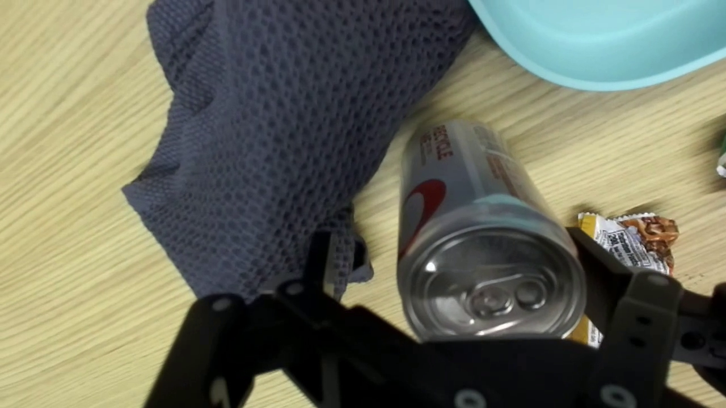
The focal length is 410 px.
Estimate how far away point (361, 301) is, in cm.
26.3
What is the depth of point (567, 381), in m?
0.08
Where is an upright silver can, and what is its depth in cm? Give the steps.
Pixel: (471, 175)
Edge pixels: (398, 231), (564, 227)
Size in pixels = √((564 − 398)² + (231 − 227)²) = 166 px
Real size ≈ 5.2 cm
Distance from the camera = focal length × real size ÷ size in pixels = 410 × 5.2 ÷ 166 = 12.8 cm
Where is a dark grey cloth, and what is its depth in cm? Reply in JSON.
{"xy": [272, 124], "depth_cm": 15.1}
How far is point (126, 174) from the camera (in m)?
0.23
